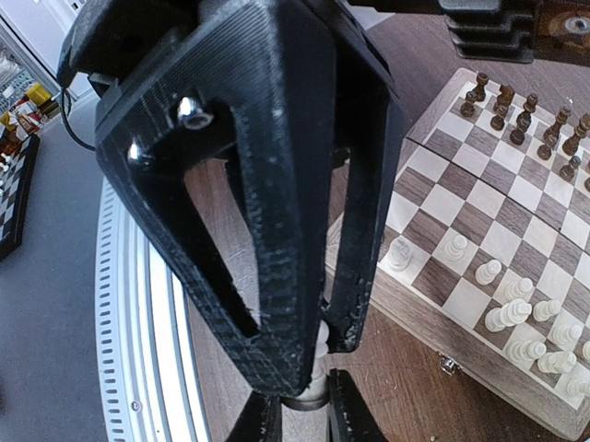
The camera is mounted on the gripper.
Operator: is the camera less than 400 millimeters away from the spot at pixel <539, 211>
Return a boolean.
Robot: true
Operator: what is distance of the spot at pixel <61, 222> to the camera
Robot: 379 millimeters
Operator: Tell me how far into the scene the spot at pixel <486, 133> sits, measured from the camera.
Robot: 267 millimeters
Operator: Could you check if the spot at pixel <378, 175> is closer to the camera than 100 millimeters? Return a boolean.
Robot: true
